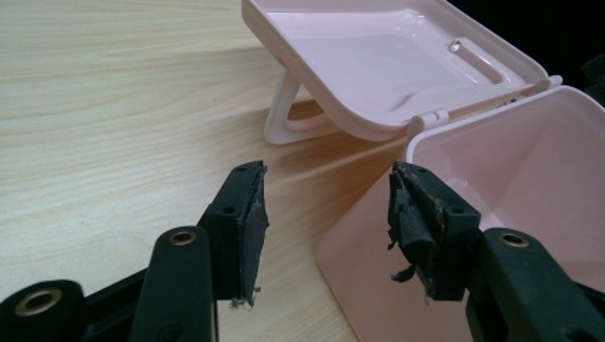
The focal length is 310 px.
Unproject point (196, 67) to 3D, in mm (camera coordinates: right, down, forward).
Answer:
(-102, -99, 295)

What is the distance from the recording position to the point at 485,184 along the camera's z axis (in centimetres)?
31.4

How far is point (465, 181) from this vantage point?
0.324 metres

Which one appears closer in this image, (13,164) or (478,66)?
(13,164)

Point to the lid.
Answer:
[385,64]

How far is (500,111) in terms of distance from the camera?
17.8 centimetres

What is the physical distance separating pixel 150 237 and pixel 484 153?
0.292 metres

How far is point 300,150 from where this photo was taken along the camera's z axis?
284 mm

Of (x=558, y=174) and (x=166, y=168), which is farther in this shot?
(x=558, y=174)

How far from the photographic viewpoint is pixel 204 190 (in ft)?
0.764

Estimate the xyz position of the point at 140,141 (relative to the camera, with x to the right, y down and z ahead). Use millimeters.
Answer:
(-124, -23, 237)

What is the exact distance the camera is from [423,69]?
0.265 meters

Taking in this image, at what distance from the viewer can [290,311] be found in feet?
0.680

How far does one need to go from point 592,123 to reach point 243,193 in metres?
0.286

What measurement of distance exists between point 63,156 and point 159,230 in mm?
86

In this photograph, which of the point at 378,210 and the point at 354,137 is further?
the point at 354,137

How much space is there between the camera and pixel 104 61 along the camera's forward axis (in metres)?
0.265

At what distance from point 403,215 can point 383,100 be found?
13.6 centimetres
